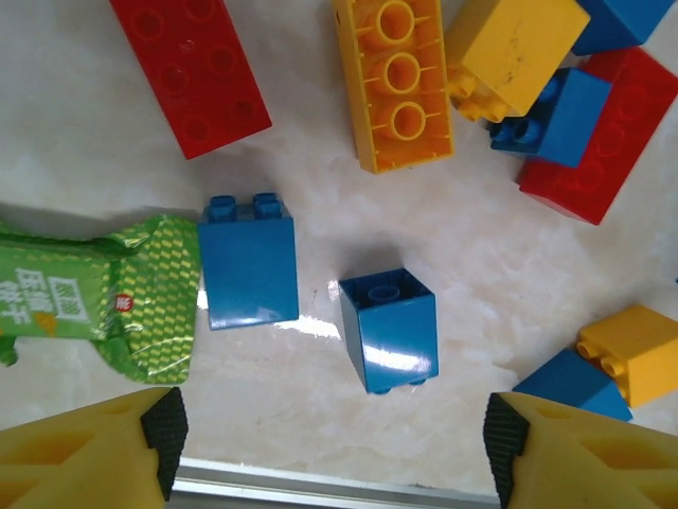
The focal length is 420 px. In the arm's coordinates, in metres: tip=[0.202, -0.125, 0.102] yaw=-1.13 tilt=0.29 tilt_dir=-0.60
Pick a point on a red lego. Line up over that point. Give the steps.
Red lego: at (184, 42)
Going straight down, the gripper lands at: (293, 304)
Error right in the image: about -0.030 m
Error up in the image: about 0.085 m
Image right, in the arm's axes = (cos(yaw), sin(yaw)) = (cos(-1.13), sin(-1.13)) = (0.427, -0.904)
Image up, in the arm's axes = (-sin(yaw), cos(yaw)) = (0.904, 0.427)
Move = error right * image right + error up * image up = -0.030 * (0.427, -0.904) + 0.085 * (0.904, 0.427) = (0.064, 0.063) m
Target = tip + move = (0.202, -0.125) + (0.064, 0.063) = (0.266, -0.062) m
Distance to move = sqrt(0.064^2 + 0.063^2) = 0.090 m
Lined up already (within 0.02 m)? 0.090 >= 0.02, so no
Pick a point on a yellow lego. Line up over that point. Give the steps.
Yellow lego: at (392, 48)
Going straight down, the gripper lands at: (293, 304)
Error right in the image: about 0.038 m
Error up in the image: about 0.086 m
Image right, in the arm's axes = (cos(yaw), sin(yaw)) = (cos(-1.13), sin(-1.13)) = (0.427, -0.904)
Image up, in the arm's axes = (-sin(yaw), cos(yaw)) = (0.904, 0.427)
Move = error right * image right + error up * image up = 0.038 * (0.427, -0.904) + 0.086 * (0.904, 0.427) = (0.094, 0.002) m
Target = tip + move = (0.202, -0.125) + (0.094, 0.002) = (0.296, -0.123) m
Distance to move = sqrt(0.094^2 + 0.002^2) = 0.094 m
Lined up already (within 0.02 m)? 0.094 >= 0.02, so no
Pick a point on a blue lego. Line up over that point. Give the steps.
Blue lego: at (248, 253)
Going straight down, the gripper lands at: (293, 304)
Error right in the image: about -0.015 m
Error up in the image: about 0.019 m
Image right, in the arm's axes = (cos(yaw), sin(yaw)) = (cos(-1.13), sin(-1.13)) = (0.427, -0.904)
Image up, in the arm's axes = (-sin(yaw), cos(yaw)) = (0.904, 0.427)
Move = error right * image right + error up * image up = -0.015 * (0.427, -0.904) + 0.019 * (0.904, 0.427) = (0.011, 0.022) m
Target = tip + move = (0.202, -0.125) + (0.011, 0.022) = (0.213, -0.103) m
Distance to move = sqrt(0.011^2 + 0.022^2) = 0.025 m
Lined up already (within 0.02 m)? 0.025 >= 0.02, so no
